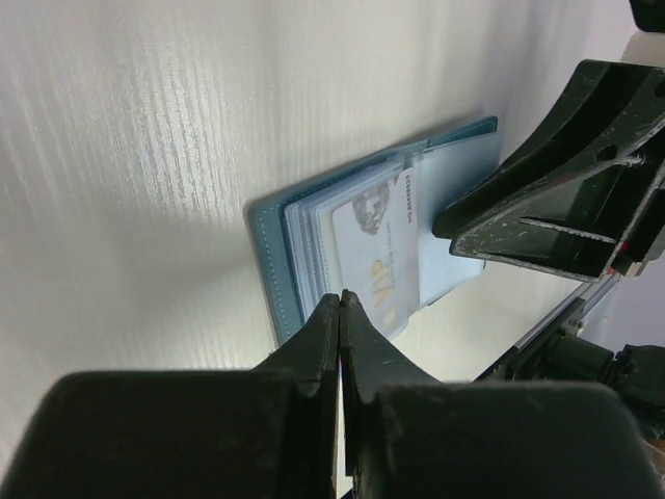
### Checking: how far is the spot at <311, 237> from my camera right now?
165 millimeters

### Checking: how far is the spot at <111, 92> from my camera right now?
109 millimeters

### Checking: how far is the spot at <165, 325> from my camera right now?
143 millimeters

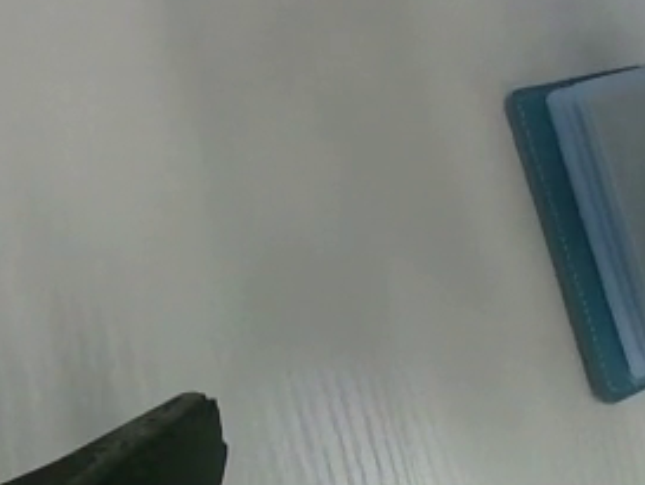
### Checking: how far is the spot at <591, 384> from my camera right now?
279 millimeters

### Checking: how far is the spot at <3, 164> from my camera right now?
230 millimeters

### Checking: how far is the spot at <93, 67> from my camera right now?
242 millimeters

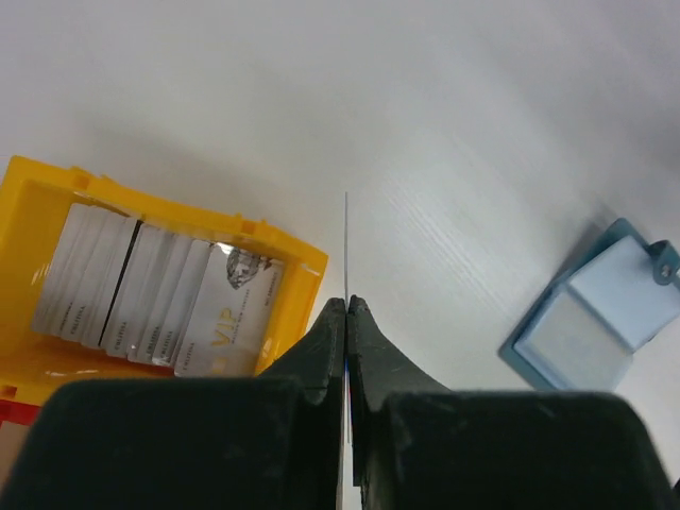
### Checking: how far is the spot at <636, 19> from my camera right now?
380 millimeters

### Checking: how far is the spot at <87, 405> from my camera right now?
33 millimeters

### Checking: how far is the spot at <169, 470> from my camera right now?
30 millimeters

